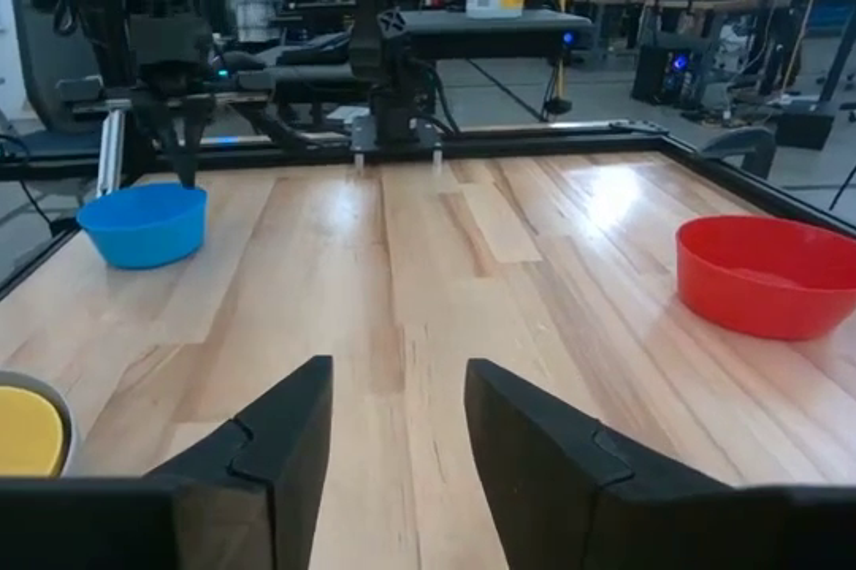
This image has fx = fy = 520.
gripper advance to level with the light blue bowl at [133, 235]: 34.3 centimetres
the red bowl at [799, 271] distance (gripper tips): 42.0 centimetres
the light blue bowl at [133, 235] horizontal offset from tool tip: Left 21.1 centimetres
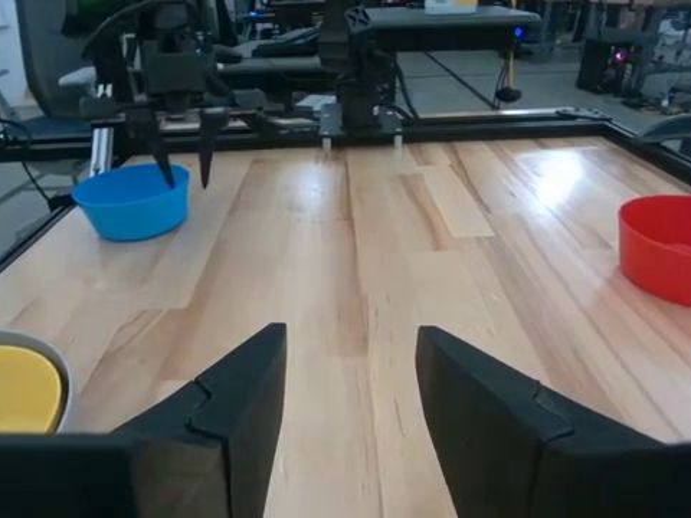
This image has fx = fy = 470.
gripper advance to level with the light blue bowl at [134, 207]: 34.9 centimetres
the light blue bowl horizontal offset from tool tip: Left 19.0 centimetres
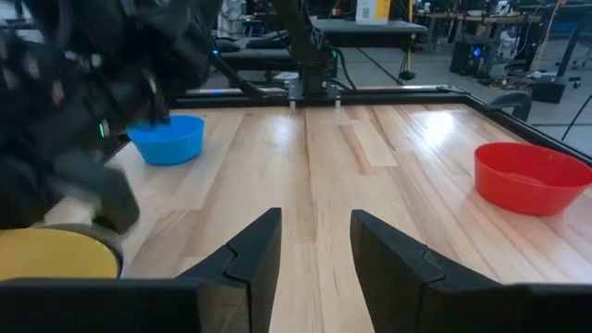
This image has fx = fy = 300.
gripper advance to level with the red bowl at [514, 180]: 21.3 centimetres
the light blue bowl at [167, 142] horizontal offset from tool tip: Left 20.3 centimetres
